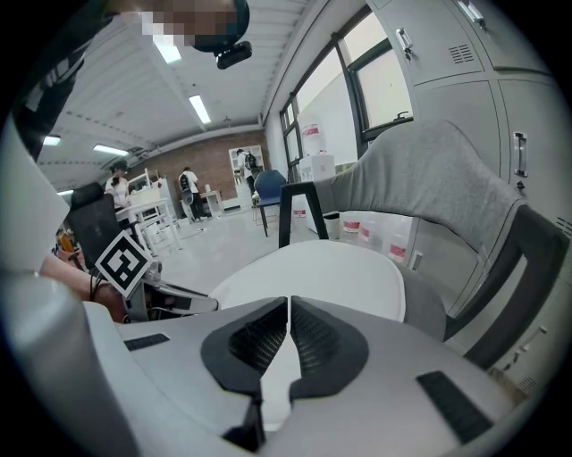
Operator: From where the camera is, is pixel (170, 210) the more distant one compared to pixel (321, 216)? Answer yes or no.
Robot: Yes.
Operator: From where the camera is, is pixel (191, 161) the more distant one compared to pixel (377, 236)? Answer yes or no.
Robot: Yes.
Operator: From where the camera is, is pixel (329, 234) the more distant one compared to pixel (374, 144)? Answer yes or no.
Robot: Yes.
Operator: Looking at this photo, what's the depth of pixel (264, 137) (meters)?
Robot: Around 4.12 meters.
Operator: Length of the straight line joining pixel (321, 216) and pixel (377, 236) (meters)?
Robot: Around 0.66 meters.
